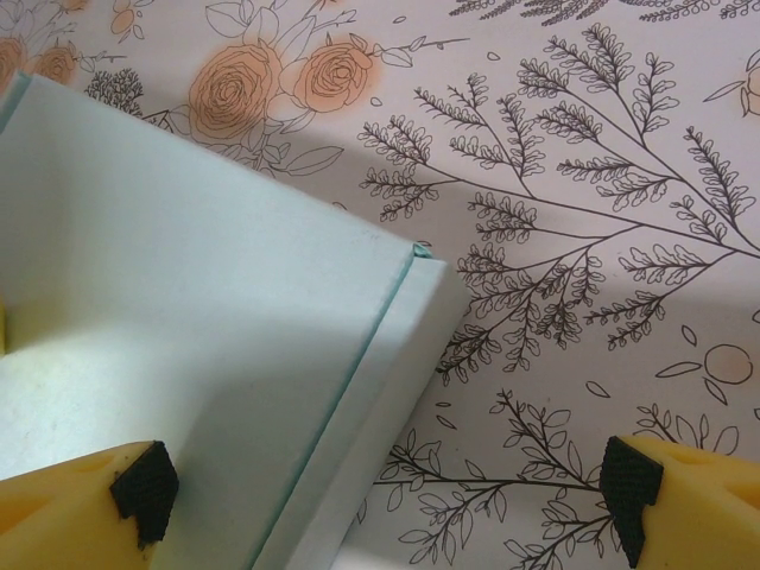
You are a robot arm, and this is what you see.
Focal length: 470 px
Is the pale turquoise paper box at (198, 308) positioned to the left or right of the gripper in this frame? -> Left.
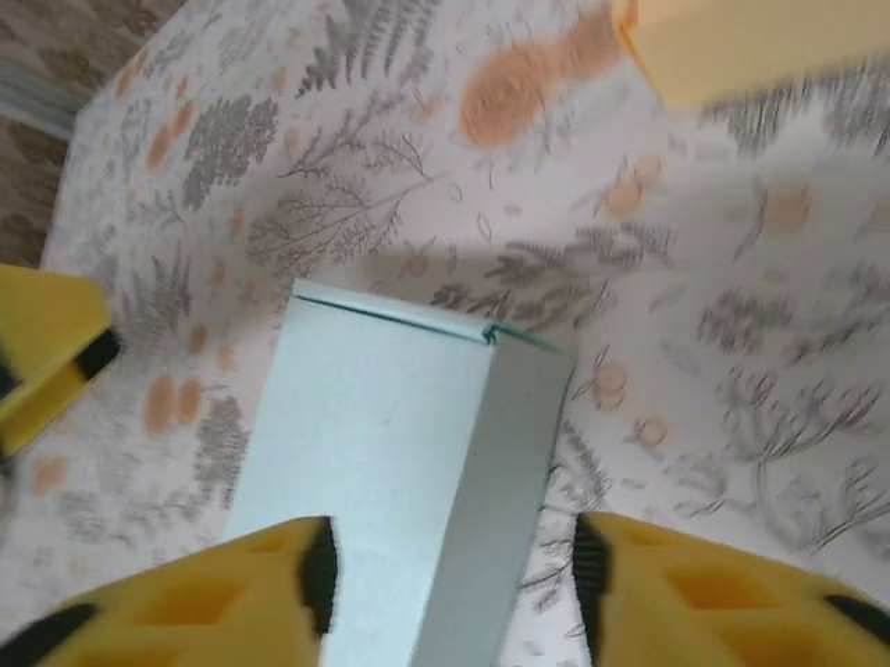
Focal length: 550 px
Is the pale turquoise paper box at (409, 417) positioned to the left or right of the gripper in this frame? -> Left.
